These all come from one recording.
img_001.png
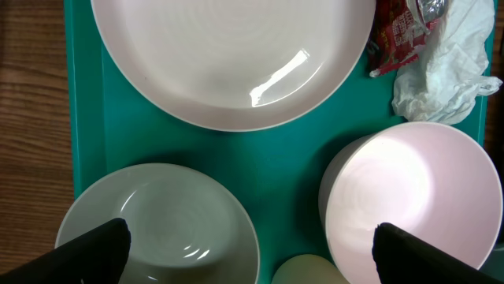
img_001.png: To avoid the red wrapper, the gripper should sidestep left.
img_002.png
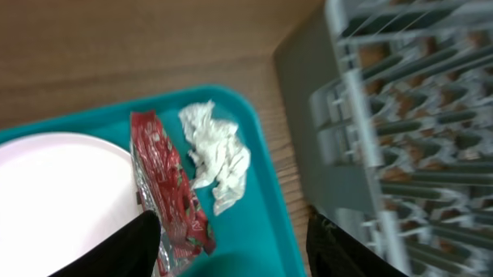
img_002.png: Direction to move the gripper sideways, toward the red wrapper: left.
